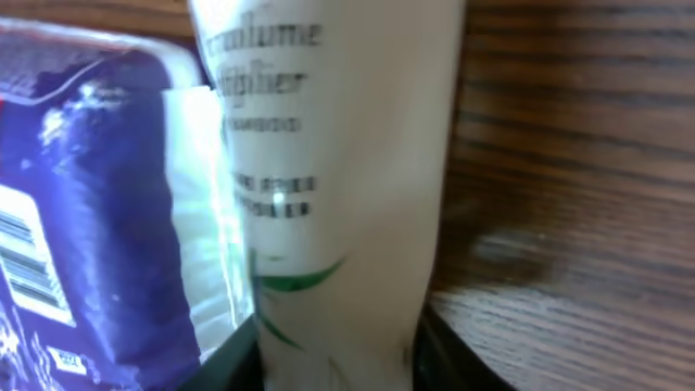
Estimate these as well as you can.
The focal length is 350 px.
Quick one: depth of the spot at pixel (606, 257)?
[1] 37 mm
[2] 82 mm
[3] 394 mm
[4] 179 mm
2
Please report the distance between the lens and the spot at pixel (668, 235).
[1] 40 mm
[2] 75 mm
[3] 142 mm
2
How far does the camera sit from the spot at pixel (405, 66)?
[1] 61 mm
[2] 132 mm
1
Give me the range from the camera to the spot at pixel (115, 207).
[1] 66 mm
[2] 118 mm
1
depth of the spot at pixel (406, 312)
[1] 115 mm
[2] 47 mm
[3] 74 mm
3
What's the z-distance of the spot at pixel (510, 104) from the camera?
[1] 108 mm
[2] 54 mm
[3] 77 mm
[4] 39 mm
3
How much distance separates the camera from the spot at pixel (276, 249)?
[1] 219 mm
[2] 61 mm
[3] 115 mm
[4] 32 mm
2
